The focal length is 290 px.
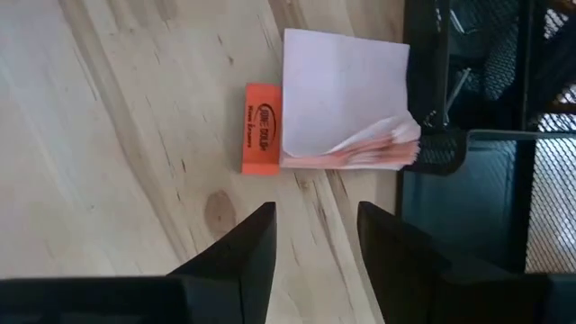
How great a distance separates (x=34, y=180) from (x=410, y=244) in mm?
156

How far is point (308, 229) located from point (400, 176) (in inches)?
2.56

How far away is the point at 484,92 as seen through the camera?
17.8cm

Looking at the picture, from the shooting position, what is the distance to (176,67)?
0.459ft

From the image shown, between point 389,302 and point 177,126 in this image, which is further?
point 177,126

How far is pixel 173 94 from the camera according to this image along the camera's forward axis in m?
0.140

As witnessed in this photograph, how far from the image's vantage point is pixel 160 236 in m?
0.145

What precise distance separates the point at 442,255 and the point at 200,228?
4.64 inches

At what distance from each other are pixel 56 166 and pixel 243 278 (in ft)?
0.400

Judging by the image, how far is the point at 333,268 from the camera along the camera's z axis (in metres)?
0.171

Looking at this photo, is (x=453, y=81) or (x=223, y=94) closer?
(x=223, y=94)

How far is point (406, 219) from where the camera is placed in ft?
0.593

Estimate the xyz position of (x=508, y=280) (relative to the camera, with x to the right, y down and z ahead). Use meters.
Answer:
(0.030, 0.017, 0.041)

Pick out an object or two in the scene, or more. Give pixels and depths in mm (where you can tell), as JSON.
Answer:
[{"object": "black mesh organizer", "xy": [481, 135]}, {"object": "orange eraser", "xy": [261, 128], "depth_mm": 153}]

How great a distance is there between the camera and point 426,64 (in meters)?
0.162

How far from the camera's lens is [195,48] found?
141mm

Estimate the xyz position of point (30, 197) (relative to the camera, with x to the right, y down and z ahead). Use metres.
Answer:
(-0.118, 0.016, 0.129)

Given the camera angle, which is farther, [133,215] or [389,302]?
[133,215]
